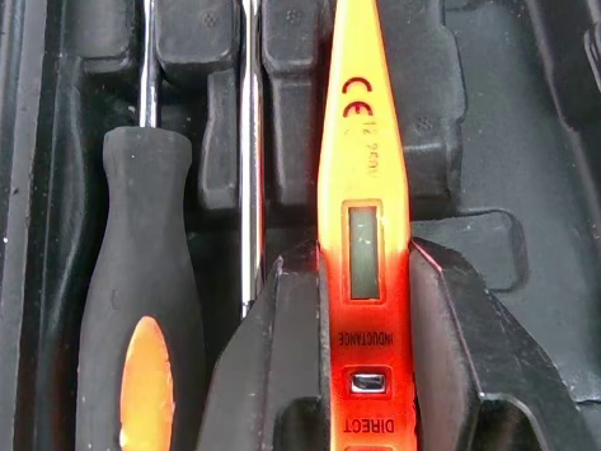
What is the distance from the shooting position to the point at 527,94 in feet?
0.408

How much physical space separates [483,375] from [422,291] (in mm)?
23

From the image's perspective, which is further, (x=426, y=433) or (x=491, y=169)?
(x=491, y=169)

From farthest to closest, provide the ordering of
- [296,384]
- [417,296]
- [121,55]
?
[121,55] > [417,296] > [296,384]

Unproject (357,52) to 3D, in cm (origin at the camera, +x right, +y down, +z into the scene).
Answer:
(1.1, -3.4, 9.8)

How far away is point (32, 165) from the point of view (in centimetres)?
9.7

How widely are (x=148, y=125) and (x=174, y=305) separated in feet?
0.128

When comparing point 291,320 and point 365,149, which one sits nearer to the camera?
point 291,320

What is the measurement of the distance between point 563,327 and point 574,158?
0.136ft

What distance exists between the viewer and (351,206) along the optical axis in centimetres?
9.2

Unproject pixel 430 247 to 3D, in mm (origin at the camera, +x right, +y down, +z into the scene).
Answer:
(24, 4, 93)

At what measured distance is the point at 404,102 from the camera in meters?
0.103

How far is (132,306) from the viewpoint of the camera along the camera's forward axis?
0.092 meters

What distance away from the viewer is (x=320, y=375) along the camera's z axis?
2.41 inches

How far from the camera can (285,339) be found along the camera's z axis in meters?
0.067

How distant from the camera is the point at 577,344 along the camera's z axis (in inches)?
4.29

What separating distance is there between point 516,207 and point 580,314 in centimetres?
2.8

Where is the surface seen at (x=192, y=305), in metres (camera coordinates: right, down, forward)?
(-0.020, 0.015, 0.095)

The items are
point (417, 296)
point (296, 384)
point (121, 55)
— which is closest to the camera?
point (296, 384)

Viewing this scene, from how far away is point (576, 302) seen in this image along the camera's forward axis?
0.111 metres

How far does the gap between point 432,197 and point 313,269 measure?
3.5 centimetres

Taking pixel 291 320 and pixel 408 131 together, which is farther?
pixel 408 131

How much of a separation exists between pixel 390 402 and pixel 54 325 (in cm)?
6.4
